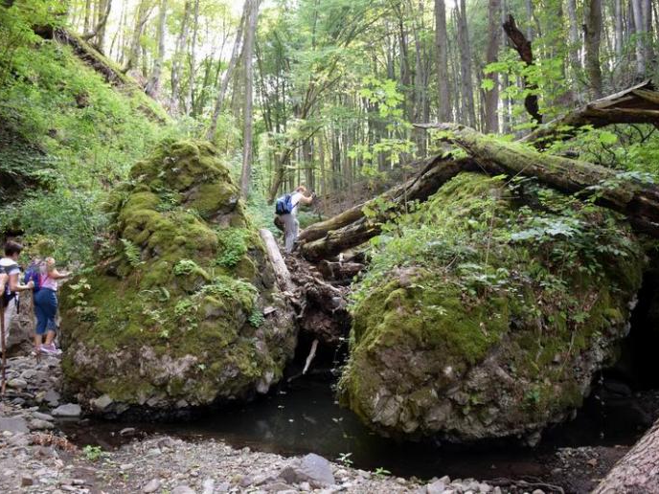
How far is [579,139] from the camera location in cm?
629

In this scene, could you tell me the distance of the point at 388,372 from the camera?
4.63 metres

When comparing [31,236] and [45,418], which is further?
[31,236]

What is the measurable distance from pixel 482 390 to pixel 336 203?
1882 centimetres

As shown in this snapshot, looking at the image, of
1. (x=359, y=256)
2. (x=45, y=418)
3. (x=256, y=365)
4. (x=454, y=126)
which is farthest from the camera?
(x=359, y=256)

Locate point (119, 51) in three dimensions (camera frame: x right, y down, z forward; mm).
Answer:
(-12049, -11243, 25779)

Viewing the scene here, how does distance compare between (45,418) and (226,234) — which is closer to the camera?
(45,418)

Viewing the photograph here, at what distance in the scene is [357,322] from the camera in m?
5.45

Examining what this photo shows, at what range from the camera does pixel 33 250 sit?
8.45m

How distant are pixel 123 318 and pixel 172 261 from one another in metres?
1.09

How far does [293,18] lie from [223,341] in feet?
59.5

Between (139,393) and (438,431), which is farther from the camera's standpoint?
(139,393)

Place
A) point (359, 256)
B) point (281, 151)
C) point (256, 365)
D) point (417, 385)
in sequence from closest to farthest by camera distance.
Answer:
point (417, 385), point (256, 365), point (359, 256), point (281, 151)

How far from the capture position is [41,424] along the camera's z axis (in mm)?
5306

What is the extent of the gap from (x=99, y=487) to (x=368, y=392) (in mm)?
2637

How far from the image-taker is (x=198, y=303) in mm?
6502

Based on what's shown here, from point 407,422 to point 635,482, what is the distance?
6.75 feet

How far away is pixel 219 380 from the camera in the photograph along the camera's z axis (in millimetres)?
6155

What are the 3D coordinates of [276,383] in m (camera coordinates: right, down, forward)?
(-0.86, 2.21, 7.21)

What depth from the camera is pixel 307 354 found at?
8.41 m

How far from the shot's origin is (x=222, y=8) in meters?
25.8

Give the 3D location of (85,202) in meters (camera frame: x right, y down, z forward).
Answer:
(-4.33, -0.79, 8.00)

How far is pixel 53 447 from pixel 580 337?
5.94 meters
